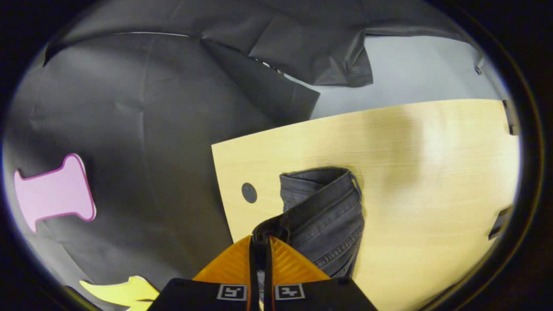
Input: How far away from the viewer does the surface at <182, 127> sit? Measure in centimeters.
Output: 42.2 centimeters
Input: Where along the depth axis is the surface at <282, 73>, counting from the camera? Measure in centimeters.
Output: 81.6 centimeters
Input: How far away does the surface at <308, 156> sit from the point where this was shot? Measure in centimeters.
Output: 30.2 centimeters
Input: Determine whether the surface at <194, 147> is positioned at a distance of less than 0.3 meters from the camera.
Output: no
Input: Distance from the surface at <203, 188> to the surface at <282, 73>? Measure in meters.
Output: 0.734 meters
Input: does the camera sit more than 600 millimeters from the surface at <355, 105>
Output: yes
